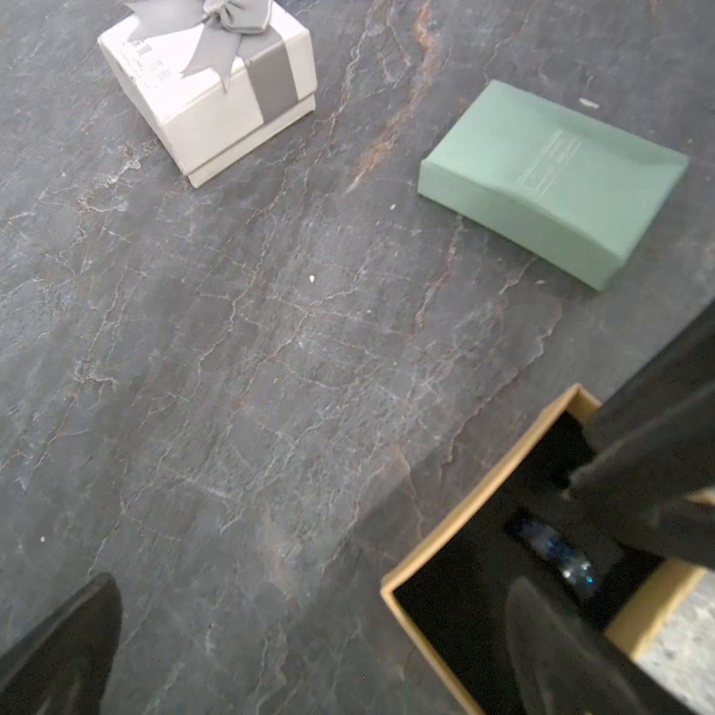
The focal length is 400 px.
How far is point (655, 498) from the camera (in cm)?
7.9
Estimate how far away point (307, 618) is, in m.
0.126
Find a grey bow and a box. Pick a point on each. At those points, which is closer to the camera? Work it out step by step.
Grey bow: pixel (218, 46), depth: about 17.3 cm
Box: pixel (547, 174), depth: about 15.1 cm
Depths: 15.1 < 17.3
Closer to the camera: box
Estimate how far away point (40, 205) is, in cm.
20.9
